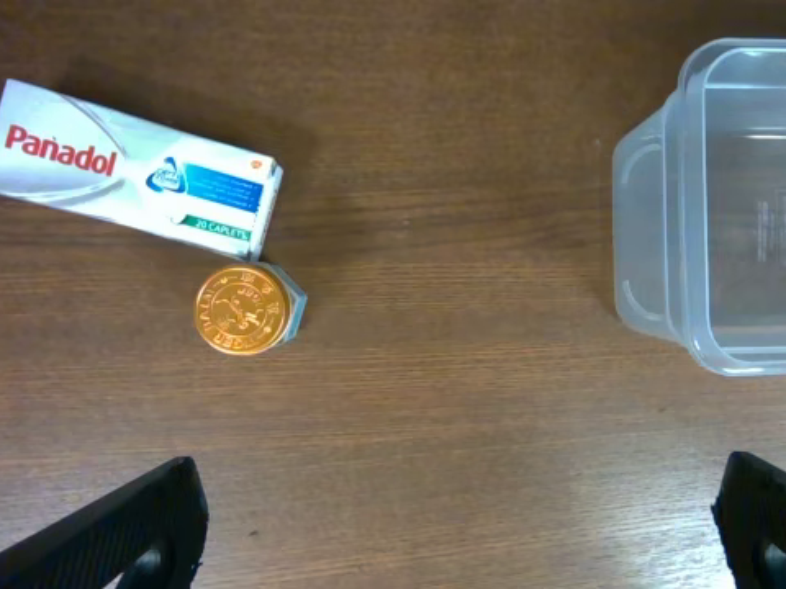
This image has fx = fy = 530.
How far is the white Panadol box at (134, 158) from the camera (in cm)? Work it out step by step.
Actual size ≈ 4.8 cm
Edges: (116, 223), (145, 122)
Apparent size = √((145 - 116)² + (223 - 122)²) = 105 px
Depth = focal length · actual size / apparent size = 530 · 4.8 / 105 = 24.2 cm
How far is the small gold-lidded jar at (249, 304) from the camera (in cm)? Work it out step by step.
Actual size ≈ 3.8 cm
Edges: (249, 264), (249, 354)
Apparent size = 354 - 264 = 90 px
Depth = focal length · actual size / apparent size = 530 · 3.8 / 90 = 22.4 cm
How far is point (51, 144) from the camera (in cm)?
23.7
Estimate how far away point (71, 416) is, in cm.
26.6
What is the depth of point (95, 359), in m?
0.267
